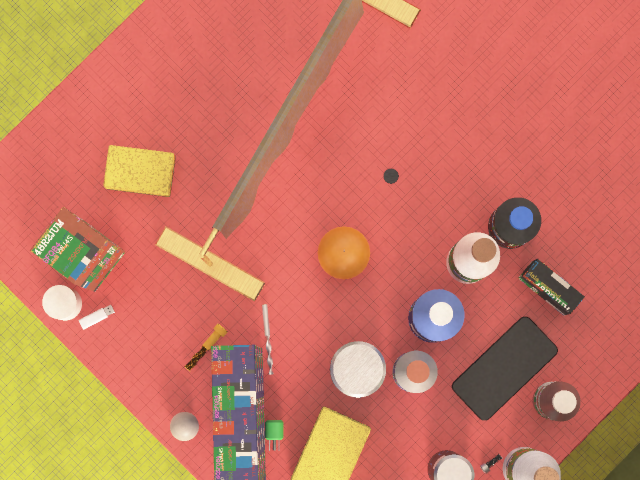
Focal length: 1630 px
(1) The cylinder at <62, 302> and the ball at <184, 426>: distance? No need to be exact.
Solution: 24 cm.
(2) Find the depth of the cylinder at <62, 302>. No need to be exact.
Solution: 222 cm.
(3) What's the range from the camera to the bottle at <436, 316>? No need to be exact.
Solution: 211 cm.
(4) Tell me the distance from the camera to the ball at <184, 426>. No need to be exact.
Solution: 222 cm.
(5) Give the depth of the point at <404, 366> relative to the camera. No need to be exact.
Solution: 216 cm.
